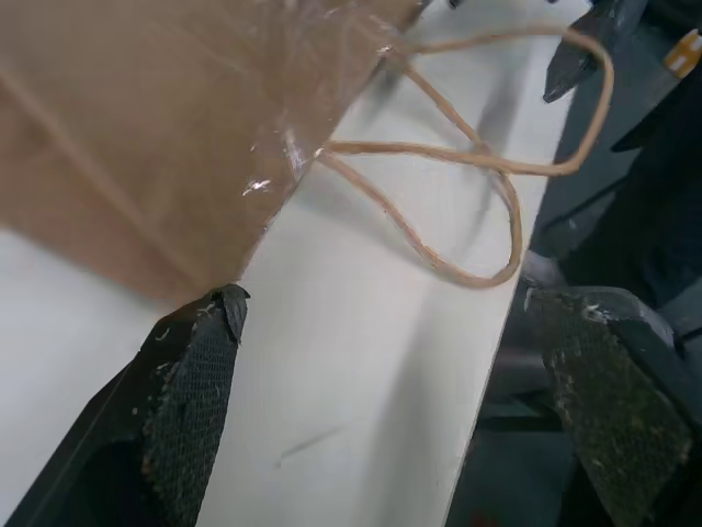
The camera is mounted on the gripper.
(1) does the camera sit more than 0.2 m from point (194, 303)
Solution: no
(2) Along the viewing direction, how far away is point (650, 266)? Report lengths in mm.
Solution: 843 mm
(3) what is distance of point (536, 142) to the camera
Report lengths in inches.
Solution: 9 in
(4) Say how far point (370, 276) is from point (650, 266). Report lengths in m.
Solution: 0.90 m
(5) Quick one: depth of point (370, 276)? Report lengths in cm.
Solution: 16 cm
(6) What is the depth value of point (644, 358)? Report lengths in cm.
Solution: 7 cm
